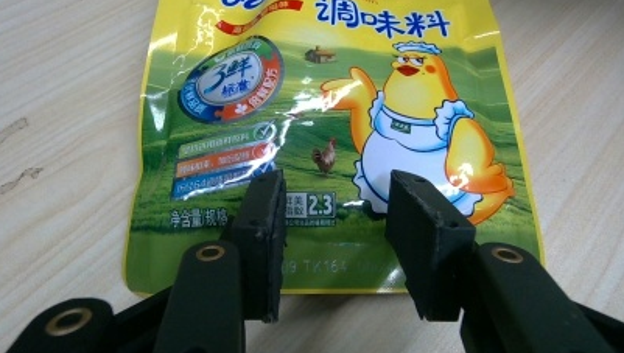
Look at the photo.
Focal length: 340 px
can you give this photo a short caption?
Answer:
a robot gripper reaching toward a green and yellow seasoning packet.
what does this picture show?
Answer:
a black two-fingered gripper is over a shiny packet with chinese text and a cartoon chicken in an apron, lying on a light wooden surface.
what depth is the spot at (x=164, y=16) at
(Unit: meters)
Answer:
In this image, the depth of the spot at (x=164, y=16) is roughly 0.152 m.
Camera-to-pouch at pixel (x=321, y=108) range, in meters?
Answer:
The range from the camera to the pouch at pixel (x=321, y=108) is 0.121 m.
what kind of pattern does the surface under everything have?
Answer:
it has a pale wood grain pattern with a few darker marks on the left.
